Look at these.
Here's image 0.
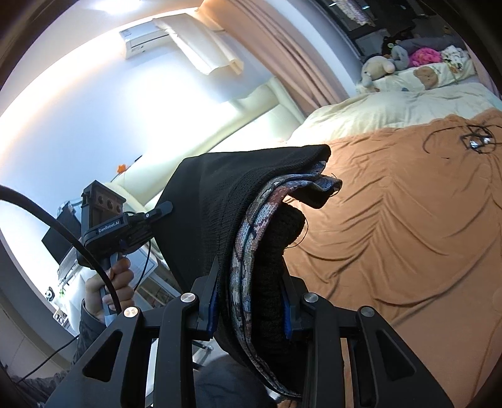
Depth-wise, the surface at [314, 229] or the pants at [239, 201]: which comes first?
pants at [239, 201]
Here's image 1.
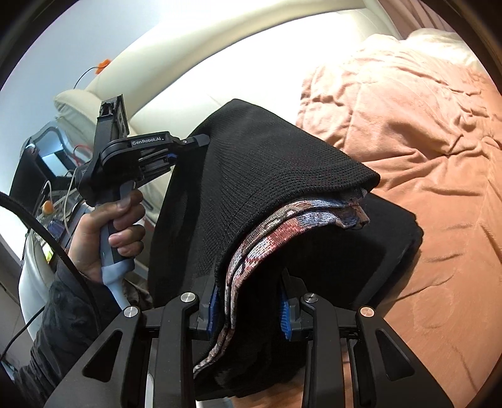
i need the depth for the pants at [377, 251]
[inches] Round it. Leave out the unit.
6
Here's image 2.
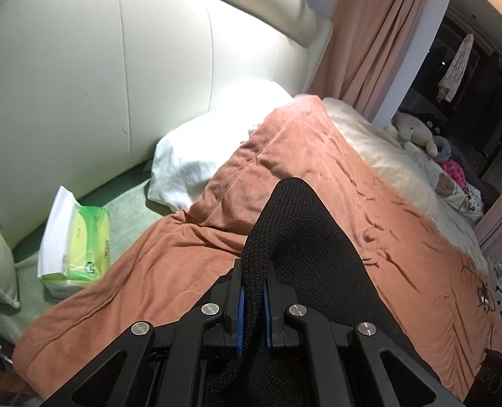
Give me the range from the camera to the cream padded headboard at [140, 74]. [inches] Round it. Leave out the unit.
10
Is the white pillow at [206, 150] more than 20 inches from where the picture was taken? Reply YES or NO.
NO
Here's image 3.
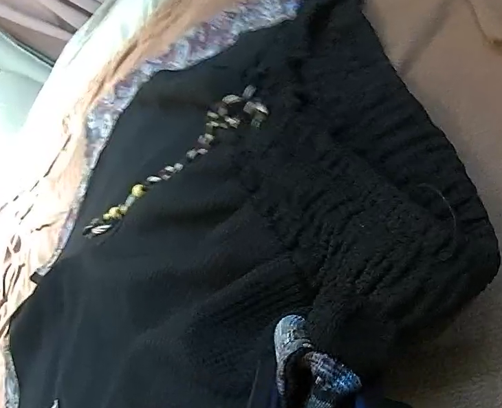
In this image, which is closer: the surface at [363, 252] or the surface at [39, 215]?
surface at [363, 252]
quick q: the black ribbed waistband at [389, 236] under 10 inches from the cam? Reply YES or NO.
YES
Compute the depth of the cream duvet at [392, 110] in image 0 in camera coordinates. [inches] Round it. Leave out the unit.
25
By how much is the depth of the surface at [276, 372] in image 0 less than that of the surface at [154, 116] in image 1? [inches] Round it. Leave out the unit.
16
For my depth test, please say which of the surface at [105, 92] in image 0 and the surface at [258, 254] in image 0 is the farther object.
surface at [105, 92] in image 0
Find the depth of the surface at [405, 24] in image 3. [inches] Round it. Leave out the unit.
8
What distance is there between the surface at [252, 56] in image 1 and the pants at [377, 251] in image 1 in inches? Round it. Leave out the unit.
26
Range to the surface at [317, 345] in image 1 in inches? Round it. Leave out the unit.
2
